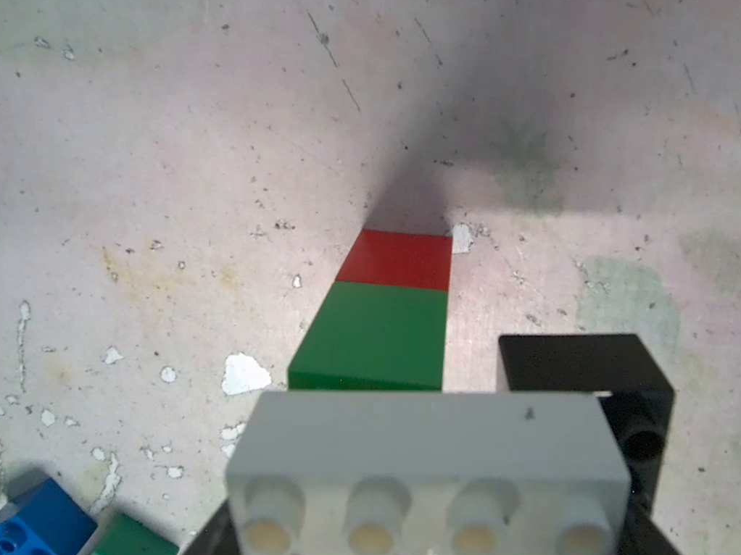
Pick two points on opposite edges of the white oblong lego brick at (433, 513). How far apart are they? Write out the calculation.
Physical size ≈ 5.6 cm
Edges: (231, 510), (625, 516)
Apparent size = √((625 - 231)² + (516 - 510)²) = 394 px
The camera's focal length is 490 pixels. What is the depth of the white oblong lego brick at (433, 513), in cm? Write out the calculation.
Depth = focal length × physical size / apparent size = 490 × 5.6 / 394 = 7.0 cm
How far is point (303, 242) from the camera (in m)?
0.175
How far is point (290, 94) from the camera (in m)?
0.159
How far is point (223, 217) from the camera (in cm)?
17.4
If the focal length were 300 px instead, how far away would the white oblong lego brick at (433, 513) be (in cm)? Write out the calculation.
Depth = focal length × physical size / apparent size = 300 × 5.6 / 394 = 4.3 cm
